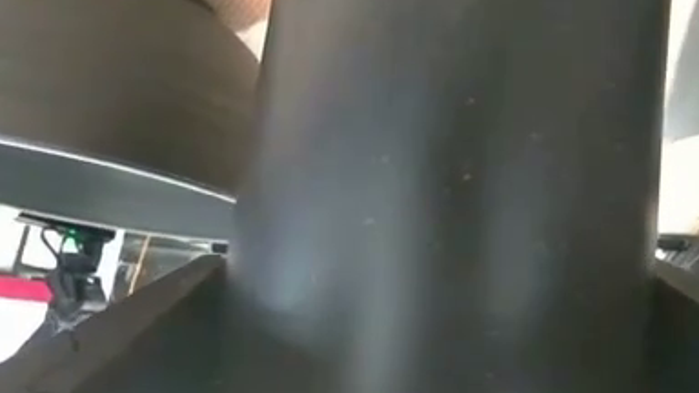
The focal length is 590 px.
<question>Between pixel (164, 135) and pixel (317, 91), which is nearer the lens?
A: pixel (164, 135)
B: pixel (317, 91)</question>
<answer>B</answer>
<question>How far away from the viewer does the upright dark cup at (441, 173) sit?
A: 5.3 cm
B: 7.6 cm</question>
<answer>B</answer>
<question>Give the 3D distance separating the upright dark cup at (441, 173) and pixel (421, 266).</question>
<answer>1.2 cm</answer>
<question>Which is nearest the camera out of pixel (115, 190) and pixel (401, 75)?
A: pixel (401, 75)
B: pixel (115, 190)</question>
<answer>A</answer>
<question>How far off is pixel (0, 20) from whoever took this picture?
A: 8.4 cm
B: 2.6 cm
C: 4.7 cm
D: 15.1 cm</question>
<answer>D</answer>
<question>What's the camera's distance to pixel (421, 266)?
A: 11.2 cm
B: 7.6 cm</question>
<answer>B</answer>
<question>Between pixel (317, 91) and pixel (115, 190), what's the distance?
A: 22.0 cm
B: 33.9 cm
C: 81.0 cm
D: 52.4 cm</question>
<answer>A</answer>
